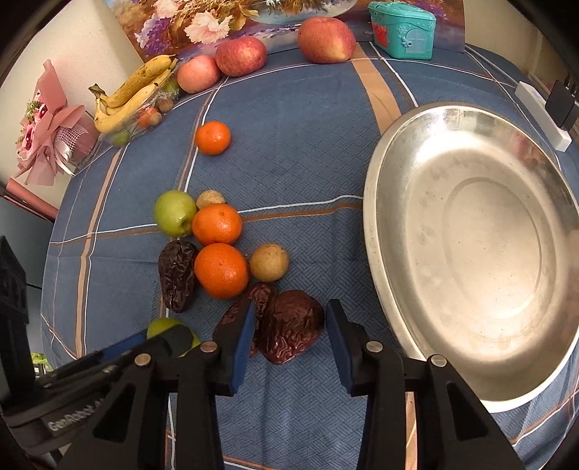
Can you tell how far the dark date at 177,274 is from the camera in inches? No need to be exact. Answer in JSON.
{"value_in": 6}
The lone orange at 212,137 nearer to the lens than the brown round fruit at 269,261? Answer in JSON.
{"value": false}
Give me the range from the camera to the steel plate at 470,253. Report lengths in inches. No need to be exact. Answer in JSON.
{"value_in": 5}
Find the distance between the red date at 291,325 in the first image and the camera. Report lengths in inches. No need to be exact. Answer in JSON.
{"value_in": 4}
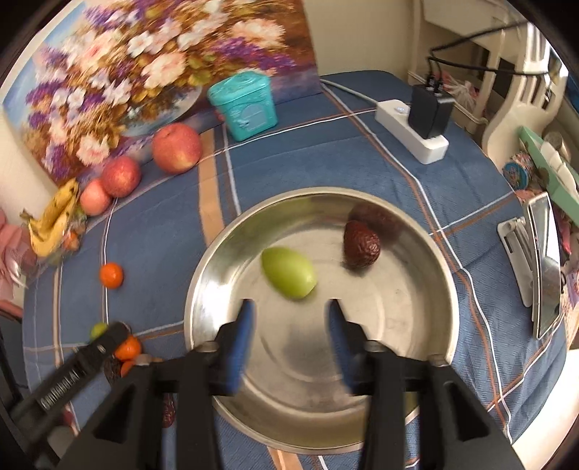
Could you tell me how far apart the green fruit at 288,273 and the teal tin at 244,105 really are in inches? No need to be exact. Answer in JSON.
{"value_in": 9}
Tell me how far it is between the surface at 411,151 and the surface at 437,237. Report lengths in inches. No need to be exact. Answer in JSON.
{"value_in": 5}
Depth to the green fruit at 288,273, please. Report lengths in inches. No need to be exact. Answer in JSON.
{"value_in": 7}
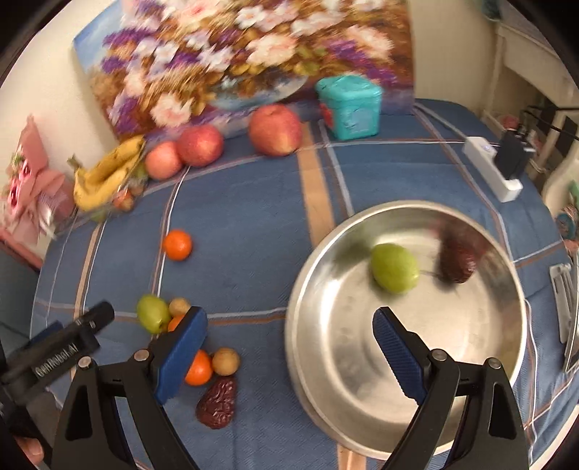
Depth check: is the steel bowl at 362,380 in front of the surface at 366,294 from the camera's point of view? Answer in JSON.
{"value": true}
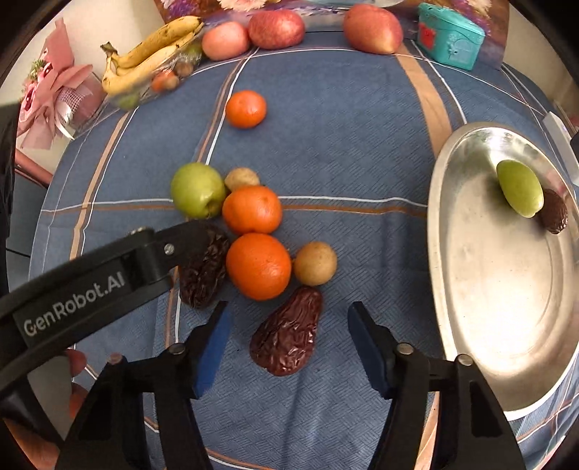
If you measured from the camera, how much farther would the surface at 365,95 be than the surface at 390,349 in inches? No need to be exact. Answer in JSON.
{"value_in": 3}
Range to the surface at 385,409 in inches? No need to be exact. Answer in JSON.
{"value_in": 4}
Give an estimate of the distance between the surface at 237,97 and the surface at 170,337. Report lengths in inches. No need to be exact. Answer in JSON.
{"value_in": 8}
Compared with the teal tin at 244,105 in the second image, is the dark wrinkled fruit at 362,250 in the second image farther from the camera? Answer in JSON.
{"value": false}
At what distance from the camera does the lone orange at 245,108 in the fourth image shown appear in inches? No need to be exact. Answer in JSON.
{"value_in": 6}
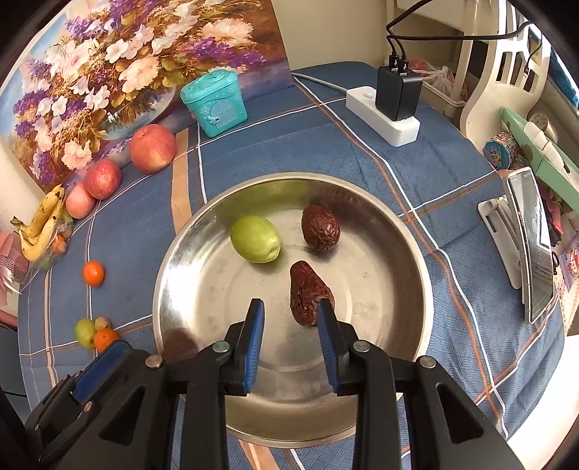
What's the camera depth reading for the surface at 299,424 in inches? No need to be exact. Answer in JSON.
{"value_in": 5}
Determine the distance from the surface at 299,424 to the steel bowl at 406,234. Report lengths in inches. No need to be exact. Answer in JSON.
{"value_in": 7}
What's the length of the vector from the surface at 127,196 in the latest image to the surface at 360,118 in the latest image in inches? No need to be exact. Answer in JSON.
{"value_in": 14}
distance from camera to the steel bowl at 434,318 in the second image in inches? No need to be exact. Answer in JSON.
{"value_in": 6}
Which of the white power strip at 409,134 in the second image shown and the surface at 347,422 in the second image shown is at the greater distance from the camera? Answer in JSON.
{"value": "white power strip at 409,134 in the second image shown"}
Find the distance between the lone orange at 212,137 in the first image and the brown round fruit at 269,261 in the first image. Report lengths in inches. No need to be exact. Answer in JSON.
{"value_in": 5}
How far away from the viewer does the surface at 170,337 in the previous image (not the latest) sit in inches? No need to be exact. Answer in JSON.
{"value_in": 6}
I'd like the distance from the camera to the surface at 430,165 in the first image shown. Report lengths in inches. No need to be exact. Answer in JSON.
{"value_in": 5}
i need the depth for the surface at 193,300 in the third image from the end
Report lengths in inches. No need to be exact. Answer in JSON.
{"value_in": 9}
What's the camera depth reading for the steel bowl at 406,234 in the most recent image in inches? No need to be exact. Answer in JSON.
{"value_in": 6}
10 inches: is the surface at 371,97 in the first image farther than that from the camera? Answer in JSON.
{"value": false}
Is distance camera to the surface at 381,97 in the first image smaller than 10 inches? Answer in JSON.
{"value": true}
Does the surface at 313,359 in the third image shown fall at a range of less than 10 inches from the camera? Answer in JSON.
{"value": true}
